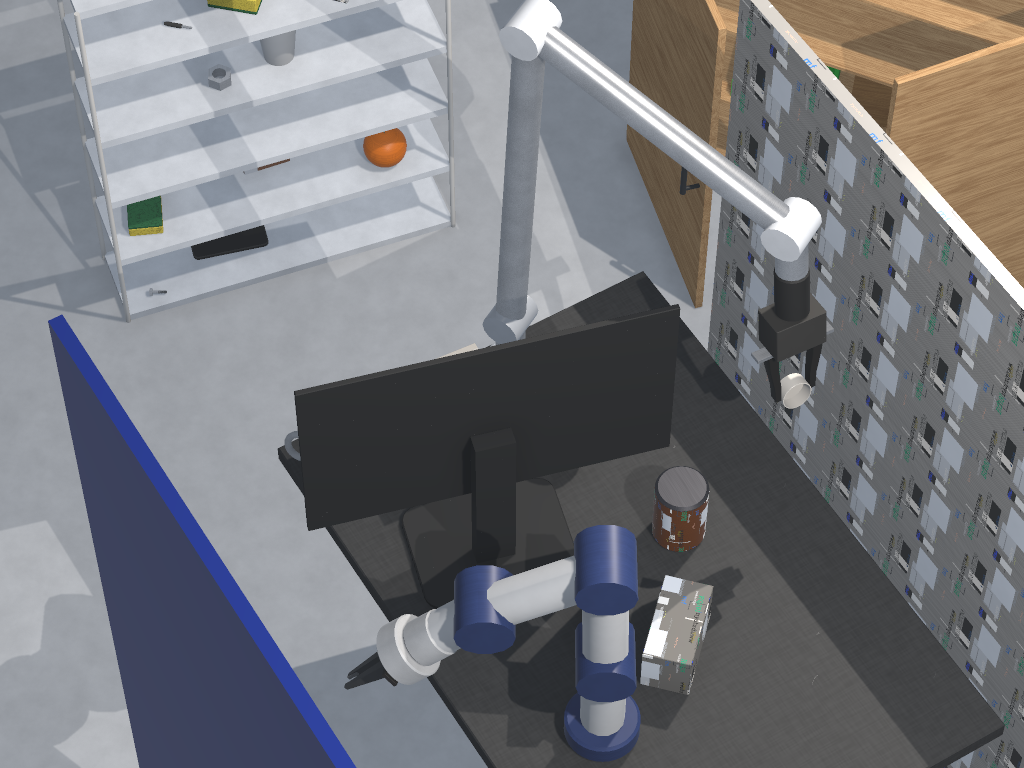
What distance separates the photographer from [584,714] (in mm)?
3937

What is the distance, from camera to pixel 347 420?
3.831 metres

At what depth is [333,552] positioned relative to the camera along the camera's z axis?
524.8 cm

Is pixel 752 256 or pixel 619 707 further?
pixel 752 256

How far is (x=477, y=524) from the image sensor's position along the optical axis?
4061mm

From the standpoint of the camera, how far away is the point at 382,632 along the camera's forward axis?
12.548 ft

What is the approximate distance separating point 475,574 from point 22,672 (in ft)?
5.188

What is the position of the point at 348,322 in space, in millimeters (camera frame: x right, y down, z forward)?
(-299, -113, 5538)

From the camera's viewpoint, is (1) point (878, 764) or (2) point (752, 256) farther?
(2) point (752, 256)

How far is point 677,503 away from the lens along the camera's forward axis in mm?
4079

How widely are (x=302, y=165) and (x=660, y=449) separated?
1477mm

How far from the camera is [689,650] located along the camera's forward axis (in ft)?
13.062

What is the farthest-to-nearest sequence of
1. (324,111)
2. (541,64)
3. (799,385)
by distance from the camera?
(324,111) → (799,385) → (541,64)

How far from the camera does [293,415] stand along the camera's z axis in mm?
5417

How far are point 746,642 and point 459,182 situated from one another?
1853 millimetres

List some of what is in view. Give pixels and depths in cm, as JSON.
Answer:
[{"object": "monitor", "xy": [487, 441], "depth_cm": 393.1}, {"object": "can", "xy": [680, 508], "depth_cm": 407.6}]

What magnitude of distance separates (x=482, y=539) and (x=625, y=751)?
0.354 m

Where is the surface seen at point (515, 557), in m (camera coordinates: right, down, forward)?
(0.005, 0.238, 4.146)
